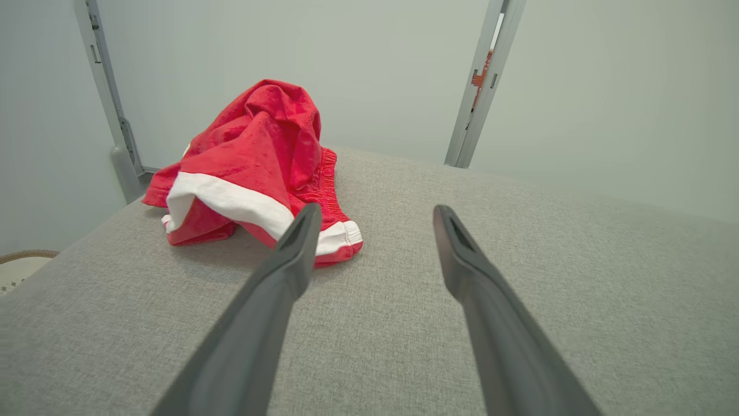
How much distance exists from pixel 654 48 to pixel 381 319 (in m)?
0.90

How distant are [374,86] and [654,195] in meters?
0.88

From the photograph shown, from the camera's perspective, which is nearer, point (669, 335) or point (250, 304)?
point (250, 304)

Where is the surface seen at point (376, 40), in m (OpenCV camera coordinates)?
(0.018, -0.385, 0.676)

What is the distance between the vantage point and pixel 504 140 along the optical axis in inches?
30.24

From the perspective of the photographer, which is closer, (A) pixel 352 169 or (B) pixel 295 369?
(B) pixel 295 369

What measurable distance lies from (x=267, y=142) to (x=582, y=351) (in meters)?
0.30

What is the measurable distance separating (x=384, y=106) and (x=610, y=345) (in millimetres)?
666

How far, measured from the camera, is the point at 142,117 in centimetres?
82.1

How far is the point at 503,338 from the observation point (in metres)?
0.06

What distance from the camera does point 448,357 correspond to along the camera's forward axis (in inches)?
7.78

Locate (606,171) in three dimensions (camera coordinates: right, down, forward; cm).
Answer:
(67.4, -8.0, 78.1)

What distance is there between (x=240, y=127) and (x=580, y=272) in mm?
352

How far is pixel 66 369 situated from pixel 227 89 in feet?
2.47

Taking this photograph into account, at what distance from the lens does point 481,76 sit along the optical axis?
2.281ft

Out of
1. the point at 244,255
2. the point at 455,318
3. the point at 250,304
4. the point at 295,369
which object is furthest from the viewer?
the point at 244,255

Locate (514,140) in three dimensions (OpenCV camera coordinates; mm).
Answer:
(397, -163, 763)

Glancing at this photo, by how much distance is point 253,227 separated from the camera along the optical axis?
21.4 cm

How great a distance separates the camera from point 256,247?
25.9cm

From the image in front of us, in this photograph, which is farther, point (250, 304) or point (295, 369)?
point (295, 369)

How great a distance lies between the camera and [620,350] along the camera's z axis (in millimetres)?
212

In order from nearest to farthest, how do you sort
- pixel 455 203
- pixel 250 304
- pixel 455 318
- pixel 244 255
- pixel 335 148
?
1. pixel 250 304
2. pixel 455 318
3. pixel 244 255
4. pixel 455 203
5. pixel 335 148

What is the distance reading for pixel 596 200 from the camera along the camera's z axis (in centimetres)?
43.9
